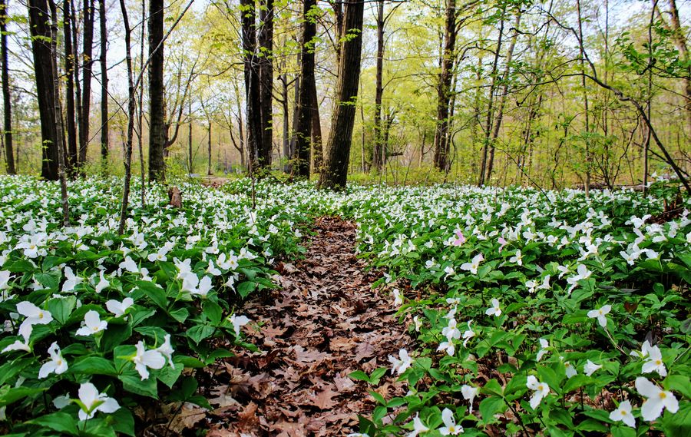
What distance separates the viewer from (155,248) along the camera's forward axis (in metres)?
2.95

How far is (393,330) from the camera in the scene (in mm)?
2803

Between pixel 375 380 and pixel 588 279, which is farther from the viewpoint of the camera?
pixel 588 279

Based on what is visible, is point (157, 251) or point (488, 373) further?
point (157, 251)

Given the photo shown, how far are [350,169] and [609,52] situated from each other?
69.4 ft

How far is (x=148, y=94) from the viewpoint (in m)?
6.90

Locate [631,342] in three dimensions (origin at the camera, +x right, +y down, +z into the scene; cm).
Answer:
(143, 62, 172)

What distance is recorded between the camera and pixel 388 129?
10258mm

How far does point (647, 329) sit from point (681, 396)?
726 mm

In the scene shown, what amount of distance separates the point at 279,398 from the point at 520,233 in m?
2.52

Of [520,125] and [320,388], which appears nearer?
[320,388]

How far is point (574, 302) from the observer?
196 cm

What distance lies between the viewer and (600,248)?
2426mm

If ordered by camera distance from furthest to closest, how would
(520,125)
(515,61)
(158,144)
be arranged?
(158,144), (520,125), (515,61)

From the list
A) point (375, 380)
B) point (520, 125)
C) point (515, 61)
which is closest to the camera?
point (375, 380)

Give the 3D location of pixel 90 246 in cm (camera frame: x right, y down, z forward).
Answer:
(-220, 24, 297)

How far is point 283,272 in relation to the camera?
3.98 metres

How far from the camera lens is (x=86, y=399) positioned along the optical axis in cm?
110

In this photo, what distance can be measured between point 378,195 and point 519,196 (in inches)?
124

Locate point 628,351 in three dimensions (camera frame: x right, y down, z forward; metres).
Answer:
(1.49, 0.70, 1.80)

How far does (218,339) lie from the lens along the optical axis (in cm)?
232

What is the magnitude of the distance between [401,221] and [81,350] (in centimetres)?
391

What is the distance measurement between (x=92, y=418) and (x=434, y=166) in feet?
37.8
